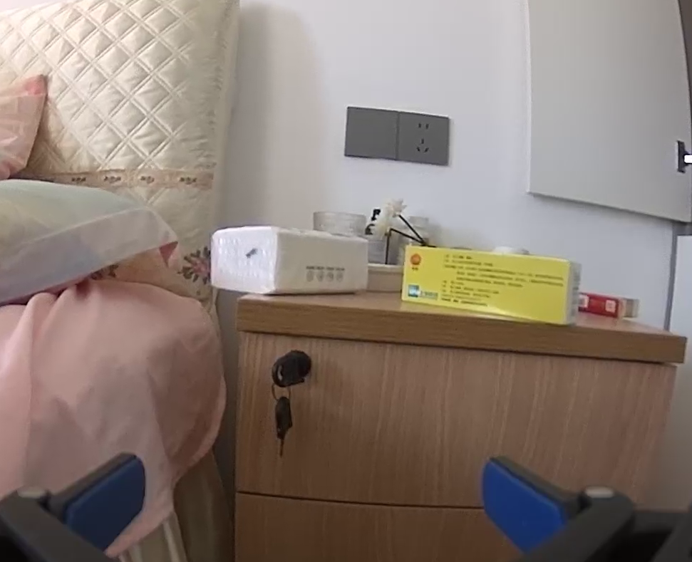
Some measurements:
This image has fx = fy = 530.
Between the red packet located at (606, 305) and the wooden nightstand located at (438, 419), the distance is 27.1 cm.
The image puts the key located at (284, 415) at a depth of 39.4 cm.
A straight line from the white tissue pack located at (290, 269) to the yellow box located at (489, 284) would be 17.1 cm long.
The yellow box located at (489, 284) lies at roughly 43.8 cm from the camera.
